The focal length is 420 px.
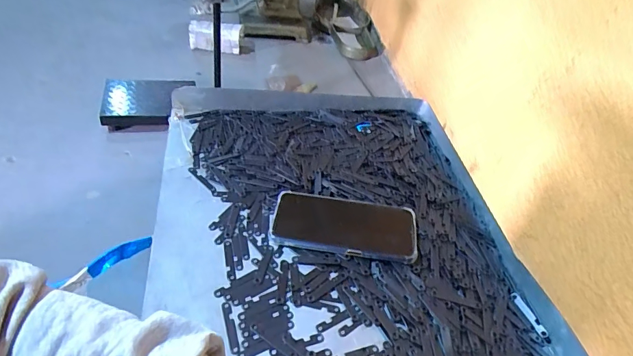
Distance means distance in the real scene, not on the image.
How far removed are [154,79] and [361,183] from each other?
163.1cm

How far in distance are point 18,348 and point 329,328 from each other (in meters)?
0.25

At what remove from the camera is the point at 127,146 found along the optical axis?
1.71 m

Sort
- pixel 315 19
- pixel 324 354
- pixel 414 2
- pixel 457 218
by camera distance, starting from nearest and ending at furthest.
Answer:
1. pixel 324 354
2. pixel 457 218
3. pixel 414 2
4. pixel 315 19

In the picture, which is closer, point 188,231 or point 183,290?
point 183,290

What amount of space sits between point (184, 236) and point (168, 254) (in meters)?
0.03

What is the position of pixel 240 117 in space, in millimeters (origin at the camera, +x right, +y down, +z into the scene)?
(-114, -91, 637)

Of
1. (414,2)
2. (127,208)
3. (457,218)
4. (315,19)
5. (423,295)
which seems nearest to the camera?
(423,295)

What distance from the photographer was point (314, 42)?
2.64 metres

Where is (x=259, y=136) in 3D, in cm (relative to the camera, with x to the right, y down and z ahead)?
(-8.1, -5.9, 60.2)

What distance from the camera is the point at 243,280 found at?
0.43 metres

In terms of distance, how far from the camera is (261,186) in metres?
0.54

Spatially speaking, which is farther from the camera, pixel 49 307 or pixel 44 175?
pixel 44 175

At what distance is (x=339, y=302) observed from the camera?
42.8 centimetres

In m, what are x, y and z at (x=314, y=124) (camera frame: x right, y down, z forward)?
(-0.004, -0.082, 0.650)

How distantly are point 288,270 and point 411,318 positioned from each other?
13.4 cm

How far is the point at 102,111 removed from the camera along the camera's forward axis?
186.3 cm

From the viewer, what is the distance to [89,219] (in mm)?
1563

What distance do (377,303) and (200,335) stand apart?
200 mm

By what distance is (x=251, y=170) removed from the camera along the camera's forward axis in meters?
0.56

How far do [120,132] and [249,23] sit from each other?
46.72 inches

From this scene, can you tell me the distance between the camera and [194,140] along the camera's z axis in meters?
0.60

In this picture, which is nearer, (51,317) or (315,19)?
(51,317)
